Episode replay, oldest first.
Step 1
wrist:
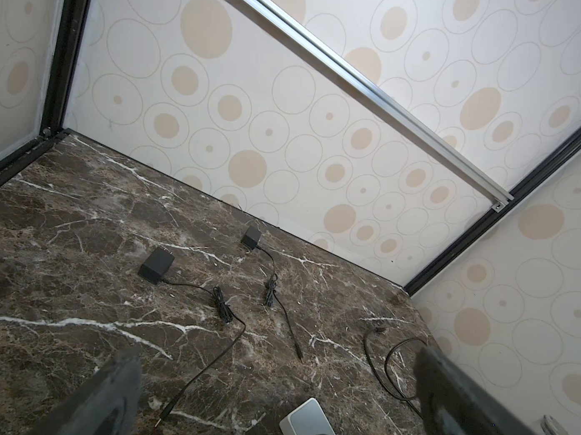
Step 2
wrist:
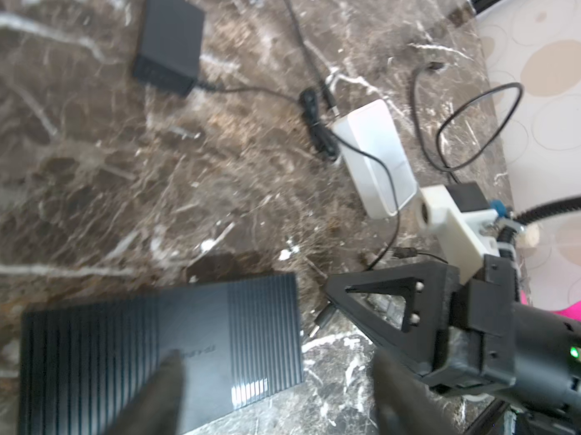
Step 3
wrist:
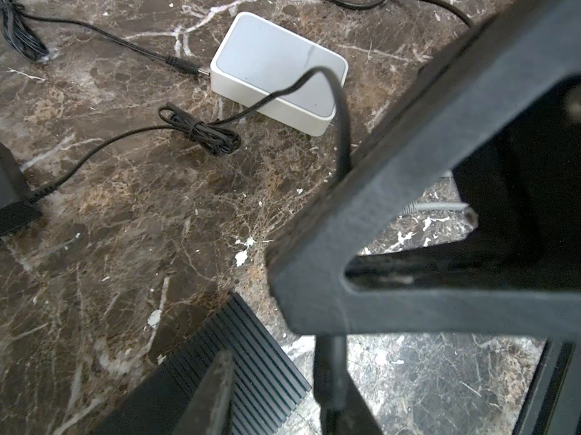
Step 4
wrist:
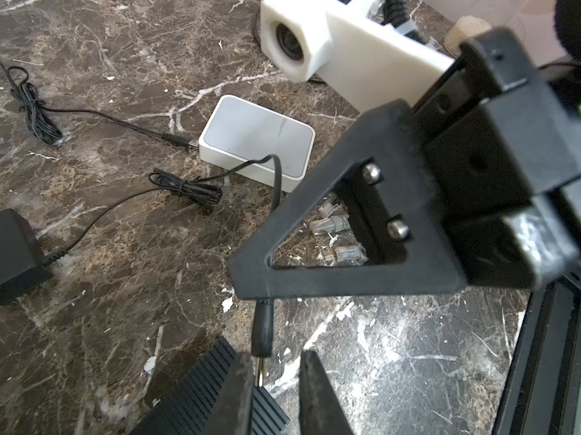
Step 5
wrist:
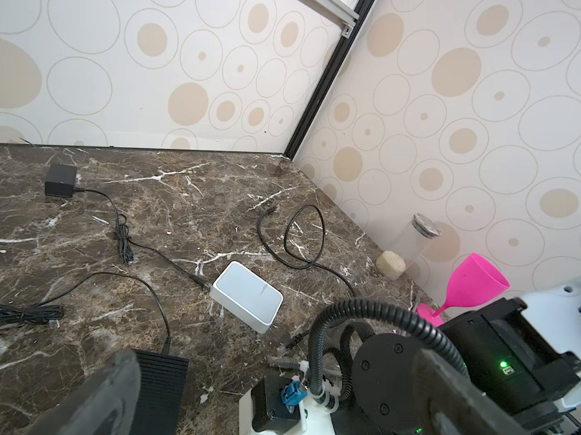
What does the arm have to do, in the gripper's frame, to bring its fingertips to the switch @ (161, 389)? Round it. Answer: left: 12 centimeters / down: 20 centimeters / forward: 12 centimeters
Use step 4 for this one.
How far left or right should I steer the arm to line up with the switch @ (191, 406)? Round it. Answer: left: 5 centimeters
